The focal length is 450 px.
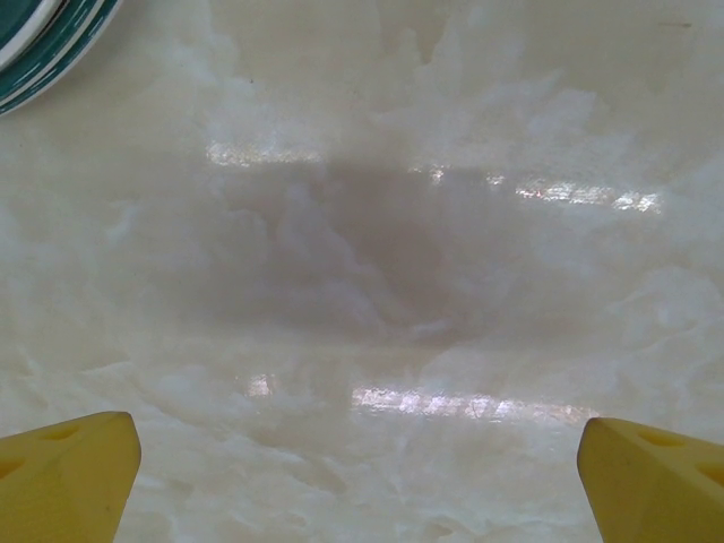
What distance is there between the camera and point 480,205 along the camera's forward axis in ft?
0.50

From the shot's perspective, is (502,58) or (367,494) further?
(367,494)

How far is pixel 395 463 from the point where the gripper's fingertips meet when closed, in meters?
0.11

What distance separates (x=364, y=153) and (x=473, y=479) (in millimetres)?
148

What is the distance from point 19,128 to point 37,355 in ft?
0.29

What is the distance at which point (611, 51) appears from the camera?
5.27 inches

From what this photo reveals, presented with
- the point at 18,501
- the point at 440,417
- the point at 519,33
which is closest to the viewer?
the point at 18,501

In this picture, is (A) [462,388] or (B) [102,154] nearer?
(B) [102,154]

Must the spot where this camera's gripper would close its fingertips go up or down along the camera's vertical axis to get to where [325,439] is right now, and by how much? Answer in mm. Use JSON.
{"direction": "down", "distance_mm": 36}

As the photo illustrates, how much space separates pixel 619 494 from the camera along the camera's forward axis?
81 mm

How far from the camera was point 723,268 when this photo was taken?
0.16 metres

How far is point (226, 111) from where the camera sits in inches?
5.65

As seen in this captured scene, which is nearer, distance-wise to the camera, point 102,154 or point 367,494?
point 102,154

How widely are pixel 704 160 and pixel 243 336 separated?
0.564 feet

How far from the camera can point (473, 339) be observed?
0.17m

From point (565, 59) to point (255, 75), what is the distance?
0.10 meters

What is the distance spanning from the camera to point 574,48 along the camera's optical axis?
5.27 inches

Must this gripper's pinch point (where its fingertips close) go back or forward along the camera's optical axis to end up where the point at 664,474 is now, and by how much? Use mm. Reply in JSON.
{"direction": "back", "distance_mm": 24}

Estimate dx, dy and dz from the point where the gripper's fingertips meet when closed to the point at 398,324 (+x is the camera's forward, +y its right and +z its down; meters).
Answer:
(0.076, 0.016, -0.016)

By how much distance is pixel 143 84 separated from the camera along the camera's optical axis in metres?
0.14

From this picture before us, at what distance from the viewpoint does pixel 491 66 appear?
0.448 ft

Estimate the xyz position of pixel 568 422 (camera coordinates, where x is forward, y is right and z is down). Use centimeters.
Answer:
(18.3, 8.9, 6.1)

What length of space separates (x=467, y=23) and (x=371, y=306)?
98mm

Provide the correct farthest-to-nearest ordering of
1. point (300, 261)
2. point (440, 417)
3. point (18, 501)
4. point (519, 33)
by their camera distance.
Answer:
point (440, 417) → point (300, 261) → point (519, 33) → point (18, 501)

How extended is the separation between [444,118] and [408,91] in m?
0.01

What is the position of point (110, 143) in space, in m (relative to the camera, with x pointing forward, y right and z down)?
(0.148, -0.082, -0.044)

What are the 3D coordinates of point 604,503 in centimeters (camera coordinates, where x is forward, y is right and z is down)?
(8.6, 4.9, 4.5)
